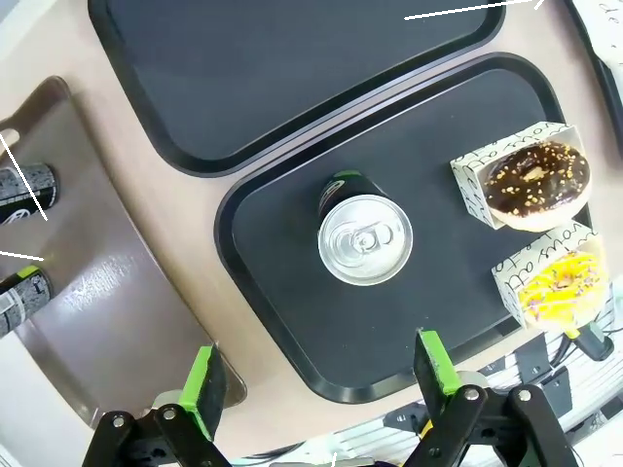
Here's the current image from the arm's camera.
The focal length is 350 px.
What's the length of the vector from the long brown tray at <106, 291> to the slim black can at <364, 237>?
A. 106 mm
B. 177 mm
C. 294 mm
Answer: C.
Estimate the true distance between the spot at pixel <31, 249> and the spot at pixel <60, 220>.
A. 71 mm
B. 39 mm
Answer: A.
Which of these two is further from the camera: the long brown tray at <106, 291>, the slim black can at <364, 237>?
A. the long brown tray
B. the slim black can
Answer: A.
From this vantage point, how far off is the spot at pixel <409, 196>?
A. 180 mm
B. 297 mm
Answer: B.
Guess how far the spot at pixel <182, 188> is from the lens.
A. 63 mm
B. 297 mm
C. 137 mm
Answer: B.
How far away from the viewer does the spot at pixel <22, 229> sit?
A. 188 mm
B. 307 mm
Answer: B.
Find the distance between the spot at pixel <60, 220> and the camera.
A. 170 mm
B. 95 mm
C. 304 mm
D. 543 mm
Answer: C.
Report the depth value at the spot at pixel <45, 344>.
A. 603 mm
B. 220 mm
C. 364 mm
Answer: C.
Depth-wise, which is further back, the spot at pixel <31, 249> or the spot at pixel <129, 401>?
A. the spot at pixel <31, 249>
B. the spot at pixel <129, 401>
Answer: B.
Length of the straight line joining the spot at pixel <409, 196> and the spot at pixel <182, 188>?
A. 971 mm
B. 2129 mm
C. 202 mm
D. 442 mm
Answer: C.
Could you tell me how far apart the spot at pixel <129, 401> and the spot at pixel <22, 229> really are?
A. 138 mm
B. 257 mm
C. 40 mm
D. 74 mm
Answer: B.
